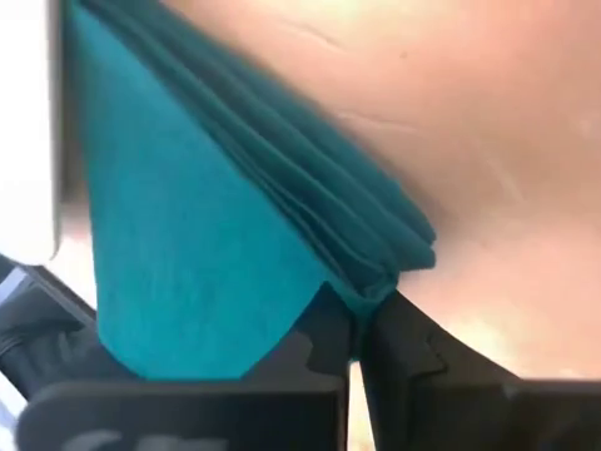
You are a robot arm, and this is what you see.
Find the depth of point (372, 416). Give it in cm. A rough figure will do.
Somewhere near 9 centimeters.
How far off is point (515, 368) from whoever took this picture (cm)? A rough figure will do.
Depth: 12 centimeters.
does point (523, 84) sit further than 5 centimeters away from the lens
Yep.
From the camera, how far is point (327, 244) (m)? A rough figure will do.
Approximately 0.11 meters.
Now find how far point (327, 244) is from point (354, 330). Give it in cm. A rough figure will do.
It's about 3 centimeters.
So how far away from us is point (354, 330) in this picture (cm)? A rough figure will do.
About 8 centimeters from the camera.
